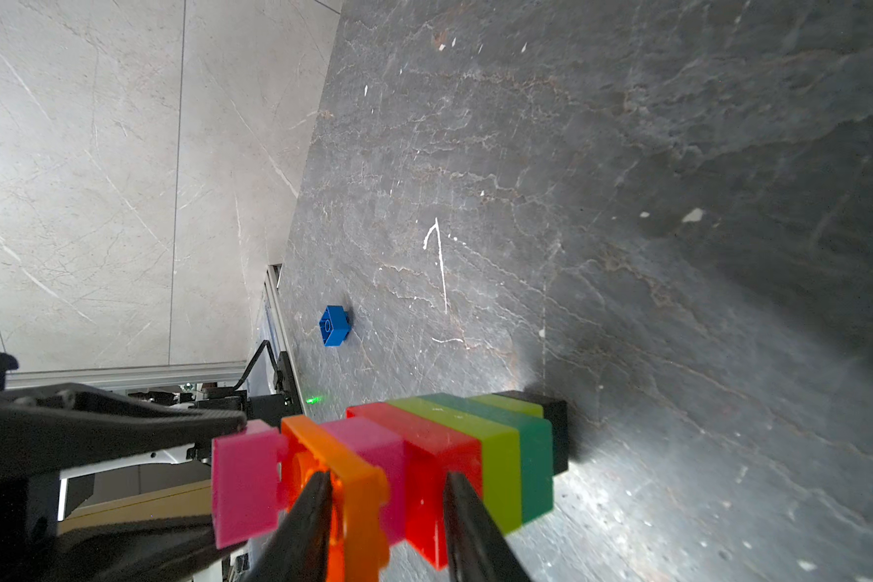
In a top-to-bottom list of what's in the photo, would the green block seen at (495, 451) be placed ahead of the loose blue lego brick seen at (334, 326)?
No.
A card covers exactly one half of the image, right or left. Which half must it be if the pink brick seen at (244, 487) is hidden?
Left.
If this photo were mirrored horizontally, on which side of the gripper would the loose blue lego brick seen at (334, 326) appear, right or left?
Right.
Which direction should the pink brick seen at (244, 487) be pushed, away from the camera or toward the camera, so it ends up the same distance from the lens as the loose blue lego brick seen at (334, 326)?
Away from the camera.
Suppose the pink brick seen at (244, 487) gets carried past the green block seen at (495, 451) to its far side. Would it go right or left across the image?
Right.
Which of the green block seen at (495, 451) or the loose blue lego brick seen at (334, 326) could the wrist camera touch with a longer straight move?
The loose blue lego brick.
